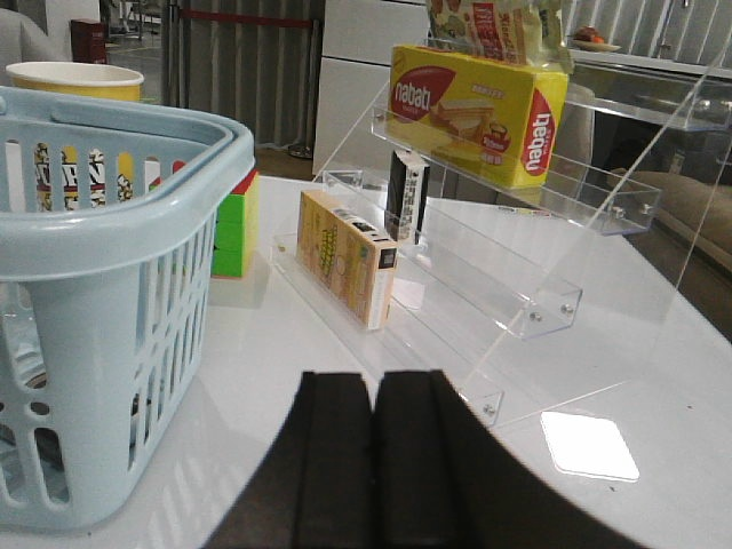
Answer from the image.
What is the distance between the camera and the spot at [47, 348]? 9.0 in
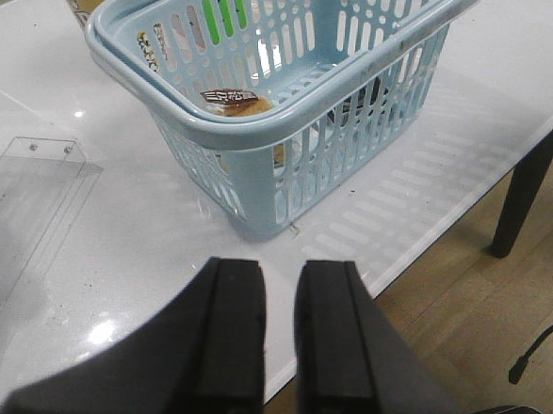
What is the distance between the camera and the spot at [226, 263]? 4.4 in
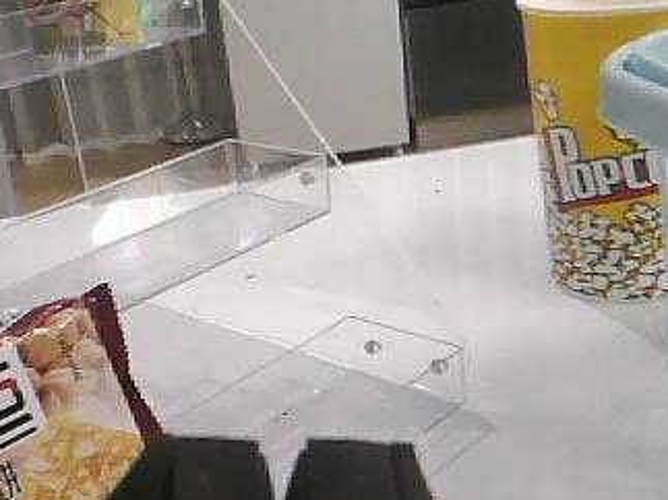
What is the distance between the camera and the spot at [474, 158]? 36.0 in
